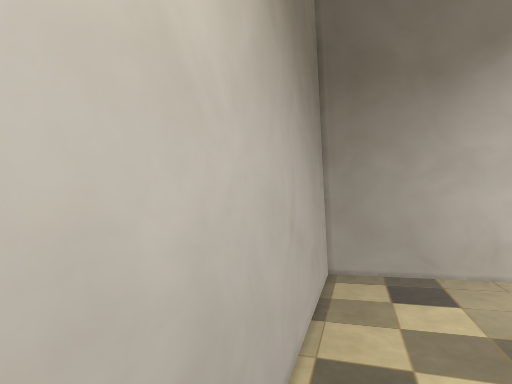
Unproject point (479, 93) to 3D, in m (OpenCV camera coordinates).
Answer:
(1.738, -0.766, 2.215)

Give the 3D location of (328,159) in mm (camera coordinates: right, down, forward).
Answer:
(660, -296, 2592)

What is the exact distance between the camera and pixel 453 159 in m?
2.27

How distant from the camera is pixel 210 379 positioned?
550mm

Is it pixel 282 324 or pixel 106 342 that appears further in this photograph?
pixel 282 324

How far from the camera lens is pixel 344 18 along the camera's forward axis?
2560 mm

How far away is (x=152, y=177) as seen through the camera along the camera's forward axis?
42.2cm

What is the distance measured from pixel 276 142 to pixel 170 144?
683mm

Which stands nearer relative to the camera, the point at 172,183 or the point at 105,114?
the point at 105,114

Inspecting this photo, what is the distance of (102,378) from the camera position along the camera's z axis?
0.33 meters

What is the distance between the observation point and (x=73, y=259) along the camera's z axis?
299 mm

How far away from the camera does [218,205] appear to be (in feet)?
2.03

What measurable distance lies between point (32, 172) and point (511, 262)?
9.459 ft

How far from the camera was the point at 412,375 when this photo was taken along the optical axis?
109.7 centimetres

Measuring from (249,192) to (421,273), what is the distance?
2.16 m

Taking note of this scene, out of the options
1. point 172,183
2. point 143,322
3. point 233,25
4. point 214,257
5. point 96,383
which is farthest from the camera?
point 233,25

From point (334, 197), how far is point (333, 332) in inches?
52.25

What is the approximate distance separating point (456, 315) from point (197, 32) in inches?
75.50

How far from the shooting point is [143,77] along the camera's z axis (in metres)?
0.41

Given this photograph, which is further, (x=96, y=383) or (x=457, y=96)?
(x=457, y=96)

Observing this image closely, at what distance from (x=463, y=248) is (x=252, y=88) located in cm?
226.9

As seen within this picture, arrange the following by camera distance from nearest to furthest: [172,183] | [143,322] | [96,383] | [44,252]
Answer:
[44,252], [96,383], [143,322], [172,183]

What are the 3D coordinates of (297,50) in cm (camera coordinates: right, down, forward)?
(24.1, -82.2, 165.4)
